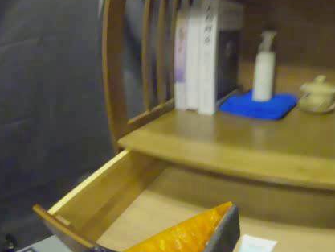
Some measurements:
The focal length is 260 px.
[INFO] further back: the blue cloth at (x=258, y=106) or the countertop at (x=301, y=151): the blue cloth
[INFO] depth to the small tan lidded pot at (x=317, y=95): 482 millimeters
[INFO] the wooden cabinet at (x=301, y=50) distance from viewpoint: 514 millimeters
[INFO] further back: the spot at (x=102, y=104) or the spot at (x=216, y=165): the spot at (x=102, y=104)
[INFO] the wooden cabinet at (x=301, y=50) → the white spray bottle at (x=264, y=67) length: 99 millimeters
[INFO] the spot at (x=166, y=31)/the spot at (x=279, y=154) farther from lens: the spot at (x=166, y=31)
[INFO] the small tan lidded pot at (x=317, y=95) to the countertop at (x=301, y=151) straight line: 207 millimeters
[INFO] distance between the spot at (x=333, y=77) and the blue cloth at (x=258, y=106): 197 millimeters
